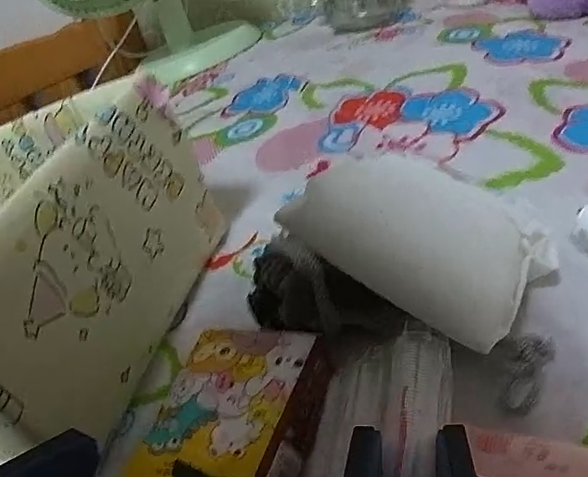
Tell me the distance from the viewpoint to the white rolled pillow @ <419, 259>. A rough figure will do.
~5in.
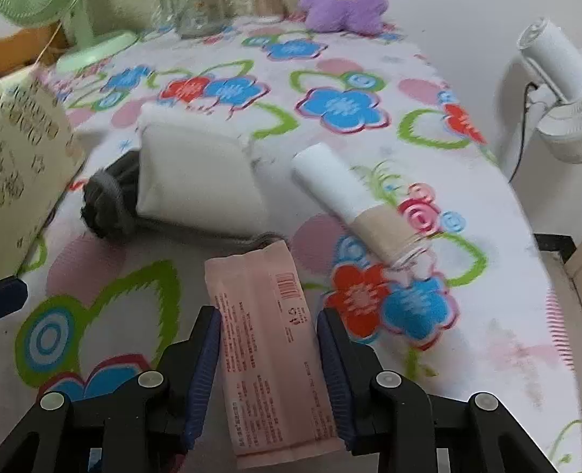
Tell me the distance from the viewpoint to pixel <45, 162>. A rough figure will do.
~7in.
